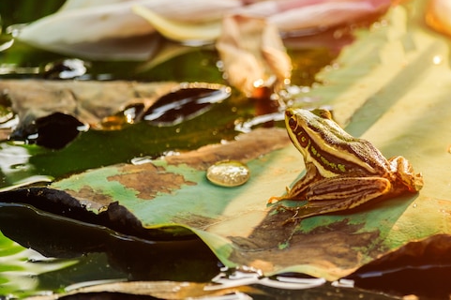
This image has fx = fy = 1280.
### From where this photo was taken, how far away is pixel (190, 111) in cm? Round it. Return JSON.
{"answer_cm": 47}

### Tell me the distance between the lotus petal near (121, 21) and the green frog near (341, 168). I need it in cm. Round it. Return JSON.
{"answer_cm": 19}

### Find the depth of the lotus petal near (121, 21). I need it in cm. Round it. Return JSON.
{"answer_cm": 54}

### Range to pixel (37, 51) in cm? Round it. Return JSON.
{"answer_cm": 53}

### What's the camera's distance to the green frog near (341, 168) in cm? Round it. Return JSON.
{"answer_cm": 37}

